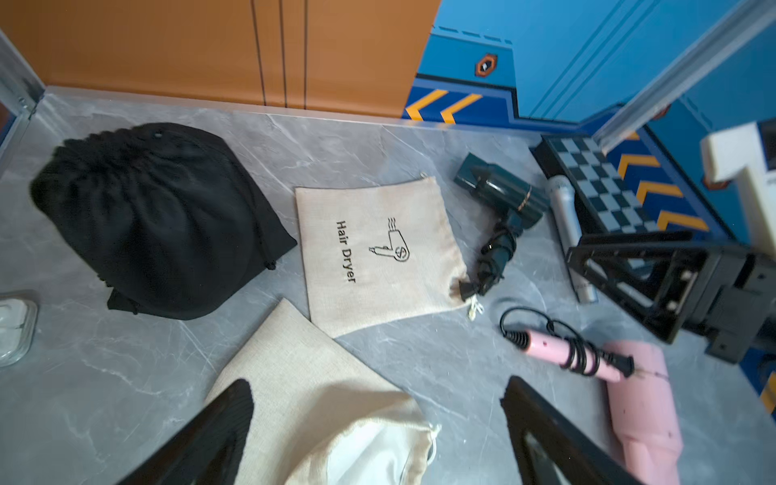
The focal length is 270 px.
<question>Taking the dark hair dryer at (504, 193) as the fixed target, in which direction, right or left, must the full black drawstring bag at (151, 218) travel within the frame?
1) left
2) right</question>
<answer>2</answer>
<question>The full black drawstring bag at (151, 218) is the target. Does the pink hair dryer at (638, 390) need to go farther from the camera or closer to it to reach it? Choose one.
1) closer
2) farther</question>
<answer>1</answer>
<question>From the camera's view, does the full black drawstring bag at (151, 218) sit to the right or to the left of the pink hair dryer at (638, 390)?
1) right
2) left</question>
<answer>2</answer>
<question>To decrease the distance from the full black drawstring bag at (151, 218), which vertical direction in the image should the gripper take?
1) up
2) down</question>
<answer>1</answer>
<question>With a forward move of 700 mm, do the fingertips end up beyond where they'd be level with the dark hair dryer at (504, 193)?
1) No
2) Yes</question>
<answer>2</answer>
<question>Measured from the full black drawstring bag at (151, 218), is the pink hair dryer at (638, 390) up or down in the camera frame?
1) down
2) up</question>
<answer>1</answer>
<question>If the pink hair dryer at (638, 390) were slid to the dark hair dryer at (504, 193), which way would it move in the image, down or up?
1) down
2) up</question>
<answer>2</answer>
